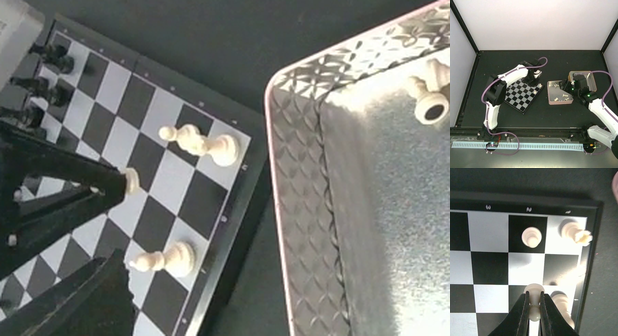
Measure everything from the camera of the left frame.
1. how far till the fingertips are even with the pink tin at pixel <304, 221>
5.1 inches or so.
